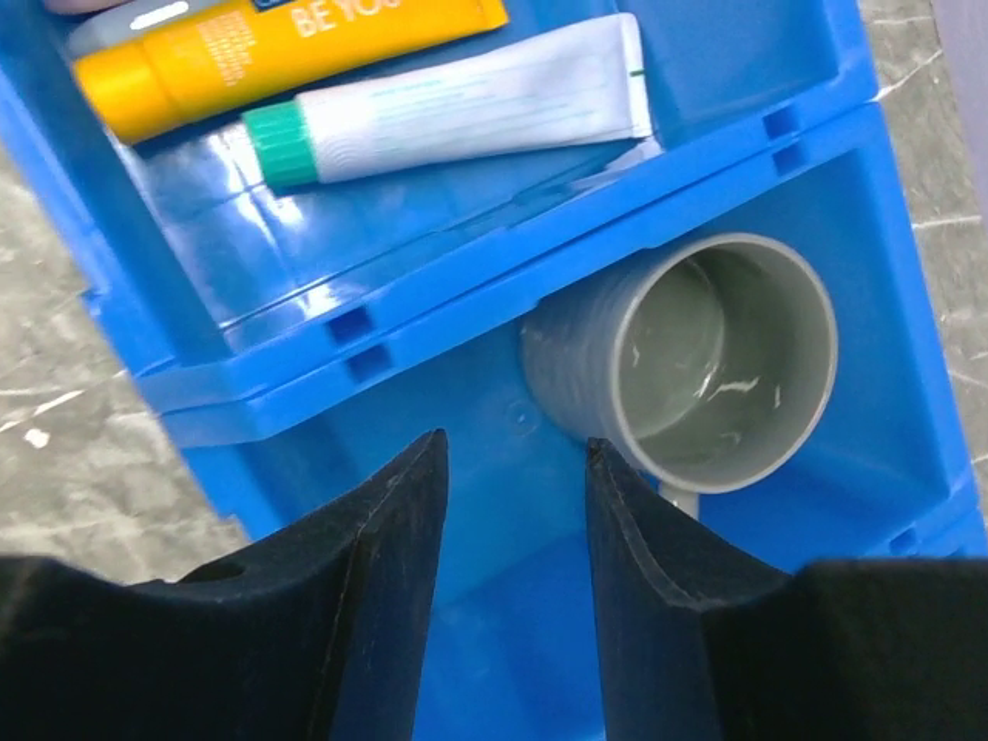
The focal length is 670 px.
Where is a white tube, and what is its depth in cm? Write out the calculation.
Position in the image: (542, 93)
Opposite edges: (250, 130), (643, 74)
Size in pixels = √((643 - 250)² + (130 - 74)²) = 397 px
Physical size ≈ 15.7 cm
Distance from the camera = focal length × physical size / size in pixels = 670 × 15.7 / 397 = 26.5 cm
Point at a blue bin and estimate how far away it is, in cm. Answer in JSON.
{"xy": [250, 284], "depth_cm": 25.7}
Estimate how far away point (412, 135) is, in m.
0.243
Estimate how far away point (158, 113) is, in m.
0.219
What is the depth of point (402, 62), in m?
0.257
